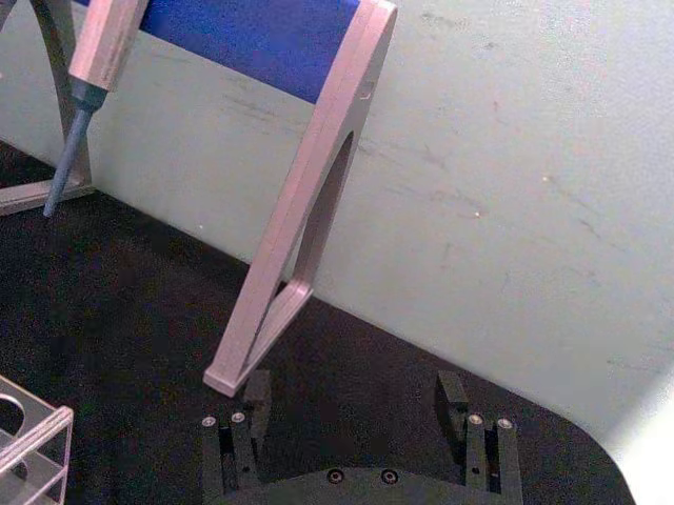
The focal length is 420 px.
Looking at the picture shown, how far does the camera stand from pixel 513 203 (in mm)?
374

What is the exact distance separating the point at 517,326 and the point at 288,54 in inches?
12.87

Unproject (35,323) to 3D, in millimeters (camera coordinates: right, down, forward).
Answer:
(-213, 50, 292)

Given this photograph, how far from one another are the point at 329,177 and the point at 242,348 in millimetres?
147

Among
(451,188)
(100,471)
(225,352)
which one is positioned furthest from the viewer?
(451,188)

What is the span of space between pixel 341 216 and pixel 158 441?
25.4 centimetres

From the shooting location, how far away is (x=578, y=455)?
380mm

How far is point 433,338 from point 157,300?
0.901 feet

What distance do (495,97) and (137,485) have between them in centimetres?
37.7

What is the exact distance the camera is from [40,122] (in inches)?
19.16

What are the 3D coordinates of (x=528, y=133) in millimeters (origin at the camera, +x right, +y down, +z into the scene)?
(165, -102, 351)

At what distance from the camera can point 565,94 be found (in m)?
0.334

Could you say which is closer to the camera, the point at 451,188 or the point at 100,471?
the point at 100,471

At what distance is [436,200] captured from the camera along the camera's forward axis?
391mm

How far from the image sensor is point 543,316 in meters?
0.401

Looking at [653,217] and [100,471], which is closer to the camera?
[100,471]

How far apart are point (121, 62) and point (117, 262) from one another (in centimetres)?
18.4

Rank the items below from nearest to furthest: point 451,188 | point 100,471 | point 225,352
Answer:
point 100,471 → point 225,352 → point 451,188

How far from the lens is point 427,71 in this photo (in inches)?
13.93

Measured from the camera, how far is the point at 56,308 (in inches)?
12.20

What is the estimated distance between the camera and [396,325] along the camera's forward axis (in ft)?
1.459

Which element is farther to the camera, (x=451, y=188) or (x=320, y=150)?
(x=451, y=188)

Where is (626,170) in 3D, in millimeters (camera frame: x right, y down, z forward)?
(243, -68, 342)
